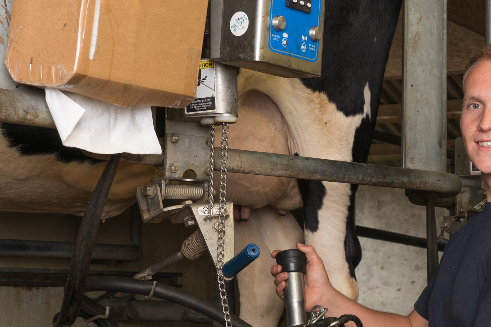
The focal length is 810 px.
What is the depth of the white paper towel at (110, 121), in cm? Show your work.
Edge pixels: (45, 90), (160, 153)
Real size ≈ 20.9 cm
Size in the image = sqrt((160 - 45)^2 + (153 - 90)^2) = 131 px
Distance from the camera = focal length * real size / size in the image = 810 * 20.9 / 131 = 129.2 cm
